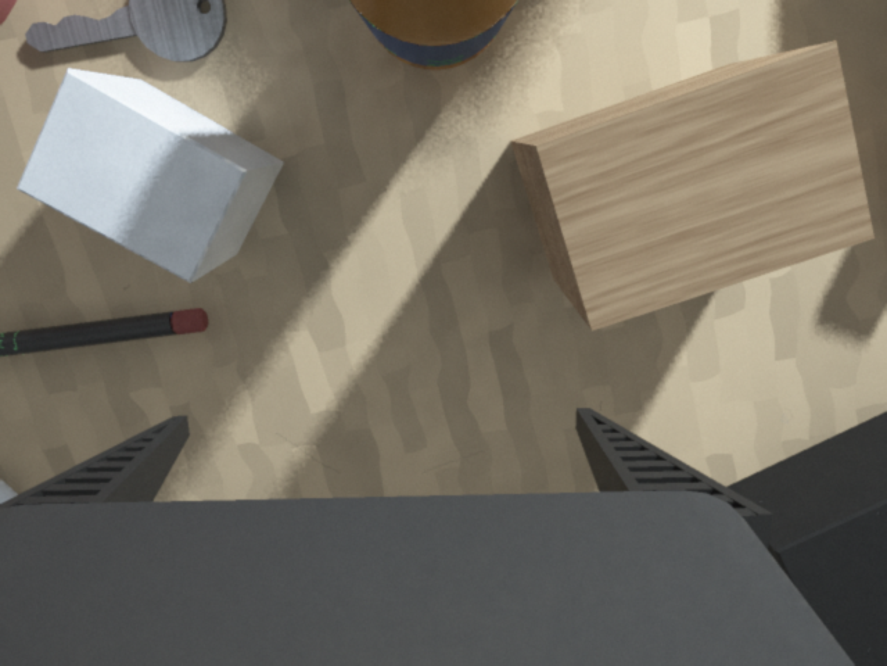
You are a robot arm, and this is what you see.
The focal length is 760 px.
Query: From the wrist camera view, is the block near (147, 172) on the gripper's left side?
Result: yep
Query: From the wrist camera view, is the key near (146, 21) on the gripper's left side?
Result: yep
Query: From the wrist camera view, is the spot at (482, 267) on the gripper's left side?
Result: nope
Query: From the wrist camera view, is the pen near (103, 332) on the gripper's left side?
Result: yep
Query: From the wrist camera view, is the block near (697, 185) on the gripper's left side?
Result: nope
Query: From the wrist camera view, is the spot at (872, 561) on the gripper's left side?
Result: nope
